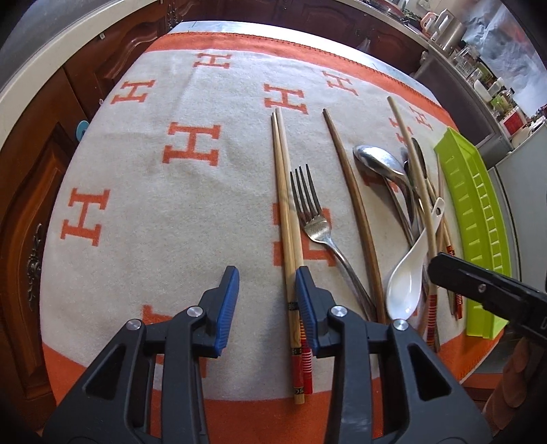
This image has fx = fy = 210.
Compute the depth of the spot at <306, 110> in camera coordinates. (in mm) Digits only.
198
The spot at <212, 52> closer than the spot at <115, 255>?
No
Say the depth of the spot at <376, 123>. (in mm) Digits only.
220
